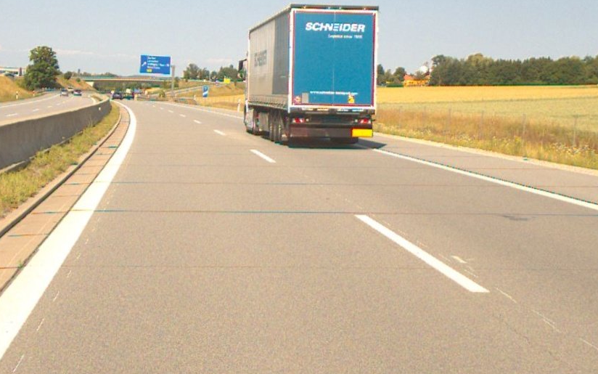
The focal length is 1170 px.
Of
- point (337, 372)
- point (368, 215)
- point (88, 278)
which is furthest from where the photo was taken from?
point (368, 215)

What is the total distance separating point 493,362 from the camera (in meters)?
7.02

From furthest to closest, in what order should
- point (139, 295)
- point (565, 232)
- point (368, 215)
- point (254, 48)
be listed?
point (254, 48) → point (368, 215) → point (565, 232) → point (139, 295)

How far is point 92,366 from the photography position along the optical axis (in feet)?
21.7

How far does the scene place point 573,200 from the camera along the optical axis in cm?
1796

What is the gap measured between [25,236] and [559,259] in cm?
562

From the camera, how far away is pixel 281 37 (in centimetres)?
3572

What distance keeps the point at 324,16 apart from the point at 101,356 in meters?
26.2

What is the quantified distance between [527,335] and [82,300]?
3241mm

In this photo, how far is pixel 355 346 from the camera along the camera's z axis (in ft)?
24.0

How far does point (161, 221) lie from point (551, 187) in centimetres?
866

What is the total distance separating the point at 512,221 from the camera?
48.4 ft

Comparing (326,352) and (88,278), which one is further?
(88,278)

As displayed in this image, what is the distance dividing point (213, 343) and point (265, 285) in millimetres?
2312

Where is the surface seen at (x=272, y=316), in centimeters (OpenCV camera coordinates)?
(-19, 85, 826)

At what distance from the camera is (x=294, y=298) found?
9.00m

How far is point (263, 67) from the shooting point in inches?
1631

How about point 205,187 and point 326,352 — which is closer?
point 326,352

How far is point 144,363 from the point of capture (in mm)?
6760

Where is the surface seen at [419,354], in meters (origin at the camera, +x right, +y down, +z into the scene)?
(0.70, 0.94, 7.13)

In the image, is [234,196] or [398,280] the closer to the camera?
[398,280]

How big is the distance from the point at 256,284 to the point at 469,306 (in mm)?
1817

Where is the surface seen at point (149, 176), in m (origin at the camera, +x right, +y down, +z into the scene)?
(-2.76, -0.17, 21.60)
